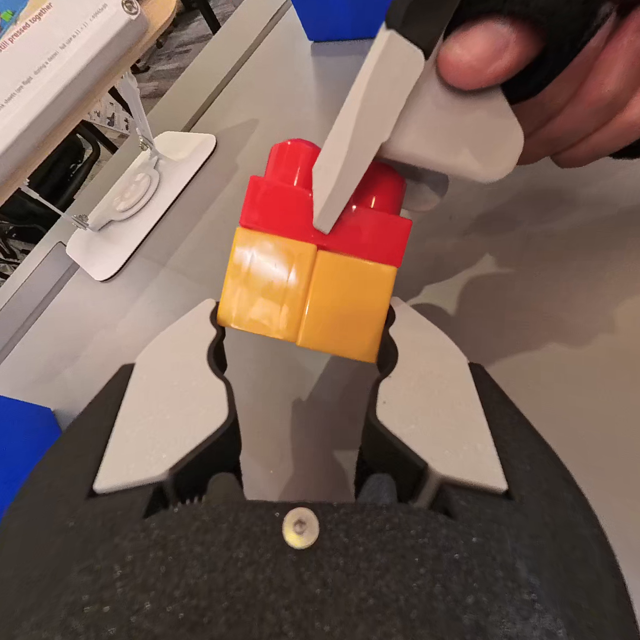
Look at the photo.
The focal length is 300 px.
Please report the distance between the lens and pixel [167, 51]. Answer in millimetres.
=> around 3230 millimetres
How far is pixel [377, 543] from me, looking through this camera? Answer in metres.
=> around 0.048 metres
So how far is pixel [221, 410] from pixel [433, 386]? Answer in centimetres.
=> around 5.5 centimetres
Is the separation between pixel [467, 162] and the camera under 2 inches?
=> no
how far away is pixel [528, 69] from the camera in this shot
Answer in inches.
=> around 3.7 inches
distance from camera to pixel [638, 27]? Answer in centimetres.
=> around 10.2 centimetres
